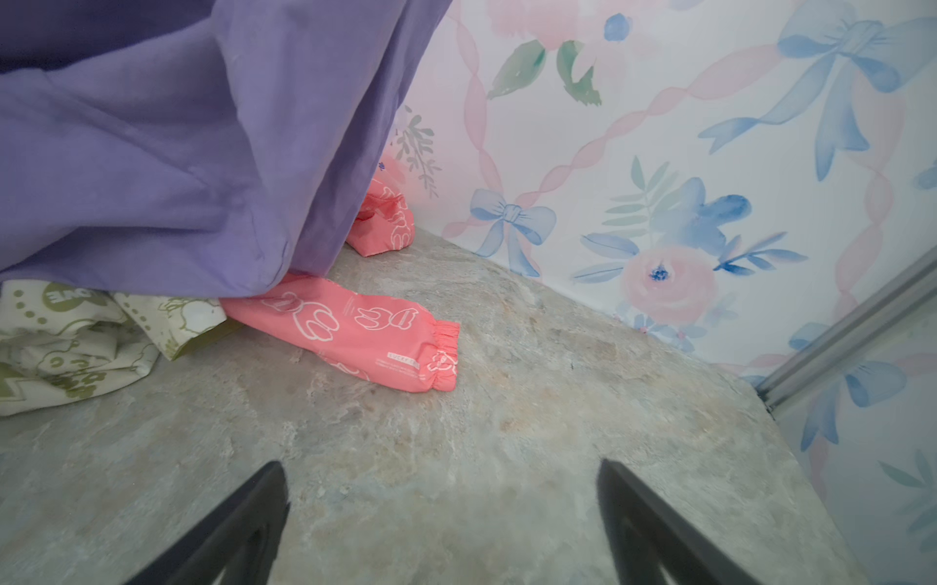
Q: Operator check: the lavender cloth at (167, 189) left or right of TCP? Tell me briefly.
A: Hmm, left.
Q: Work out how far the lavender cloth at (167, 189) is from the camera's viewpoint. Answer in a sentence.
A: It's roughly 196mm from the lens.
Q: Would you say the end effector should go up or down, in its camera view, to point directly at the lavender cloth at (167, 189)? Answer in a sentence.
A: It's up.
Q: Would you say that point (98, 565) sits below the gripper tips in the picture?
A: Yes.
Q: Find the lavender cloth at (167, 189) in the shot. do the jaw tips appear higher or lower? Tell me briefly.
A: The jaw tips are lower in the shot.
